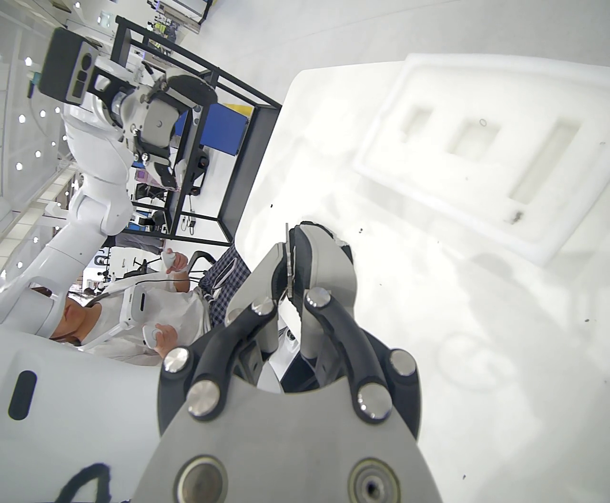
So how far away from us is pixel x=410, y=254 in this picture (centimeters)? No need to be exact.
Its depth is about 36 centimeters.
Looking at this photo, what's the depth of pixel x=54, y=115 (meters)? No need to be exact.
It's roughly 4.11 meters from the lens.
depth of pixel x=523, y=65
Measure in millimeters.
About 231 millimeters from the camera.
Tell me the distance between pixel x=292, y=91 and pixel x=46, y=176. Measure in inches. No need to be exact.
Around 254 inches, point to point.
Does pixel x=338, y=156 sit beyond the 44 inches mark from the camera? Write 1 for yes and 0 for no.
0
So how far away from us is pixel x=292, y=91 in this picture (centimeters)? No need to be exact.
It's 66 centimeters away.
